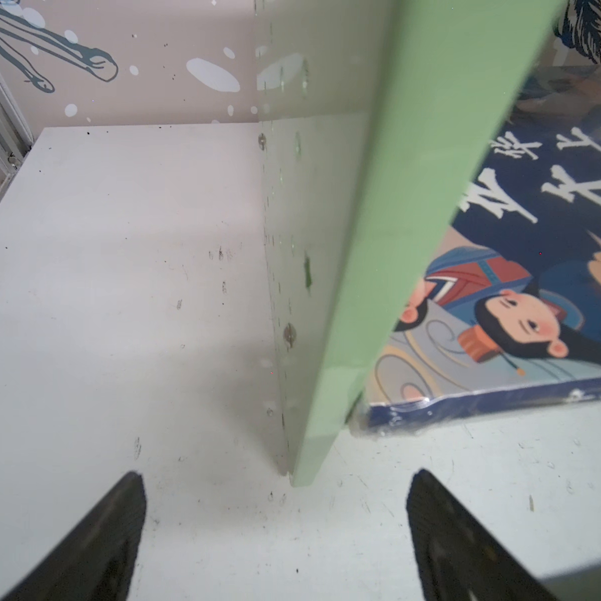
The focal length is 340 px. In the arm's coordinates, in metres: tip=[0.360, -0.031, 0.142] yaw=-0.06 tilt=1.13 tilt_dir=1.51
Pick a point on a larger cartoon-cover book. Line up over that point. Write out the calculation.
Larger cartoon-cover book: at (585, 291)
Going straight down, the gripper lands at: (270, 533)
Gap right in the picture ≈ 0.099 m
Gap up in the picture ≈ 0.047 m
Picture right, in the arm's axes = (cos(yaw), sin(yaw)) = (cos(-0.06), sin(-0.06)) = (0.998, -0.060)
Picture up, in the arm's axes = (-sin(yaw), cos(yaw)) = (0.060, 0.998)
Move = gap right × picture right + gap up × picture up = 0.099 × (0.998, -0.060) + 0.047 × (0.060, 0.998) = (0.102, 0.041) m
Target = tip + move = (0.360, -0.031) + (0.102, 0.041) = (0.462, 0.010) m
Length of the move = √(0.102² + 0.041²) = 0.110 m
Lined up already (within 0.02 m)? 0.110 ≥ 0.02, so no
